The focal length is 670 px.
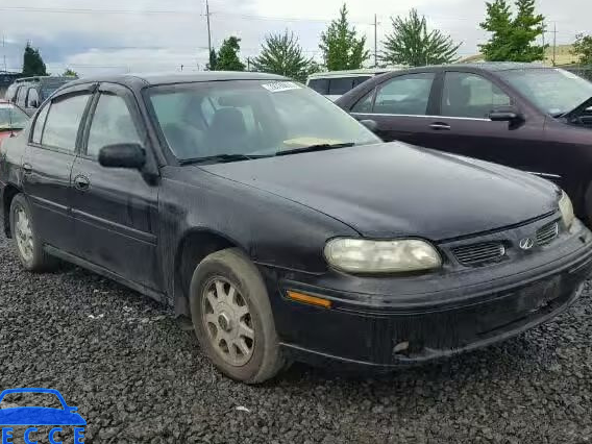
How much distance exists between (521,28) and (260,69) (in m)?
17.9

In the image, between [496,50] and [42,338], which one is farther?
[496,50]

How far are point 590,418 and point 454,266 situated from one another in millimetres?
877

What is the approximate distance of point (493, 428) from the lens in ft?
9.25

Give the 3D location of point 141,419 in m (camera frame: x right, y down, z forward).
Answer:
(-0.70, 0.89, 3.01)

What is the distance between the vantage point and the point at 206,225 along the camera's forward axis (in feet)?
10.8

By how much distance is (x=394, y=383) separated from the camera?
3273 mm

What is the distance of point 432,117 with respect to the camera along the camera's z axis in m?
6.98

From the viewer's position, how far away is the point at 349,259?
110 inches

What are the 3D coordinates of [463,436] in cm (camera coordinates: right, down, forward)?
(69, 89, 278)

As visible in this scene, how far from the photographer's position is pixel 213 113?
4.00 metres

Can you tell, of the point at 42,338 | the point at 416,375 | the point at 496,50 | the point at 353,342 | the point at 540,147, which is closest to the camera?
the point at 353,342

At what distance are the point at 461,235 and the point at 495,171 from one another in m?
1.01

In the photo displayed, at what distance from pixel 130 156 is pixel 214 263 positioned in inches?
35.0

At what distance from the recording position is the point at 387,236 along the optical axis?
2812 mm

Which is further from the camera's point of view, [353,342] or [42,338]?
[42,338]

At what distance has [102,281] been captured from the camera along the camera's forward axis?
5157mm

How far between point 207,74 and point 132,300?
1.64 meters

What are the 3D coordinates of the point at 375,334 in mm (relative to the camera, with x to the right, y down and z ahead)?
(324, 456, 2731)

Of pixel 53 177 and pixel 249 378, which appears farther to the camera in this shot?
pixel 53 177

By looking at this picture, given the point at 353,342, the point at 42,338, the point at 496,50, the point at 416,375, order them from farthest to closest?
the point at 496,50, the point at 42,338, the point at 416,375, the point at 353,342

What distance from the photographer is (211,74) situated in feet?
14.7

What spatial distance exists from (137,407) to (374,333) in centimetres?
121
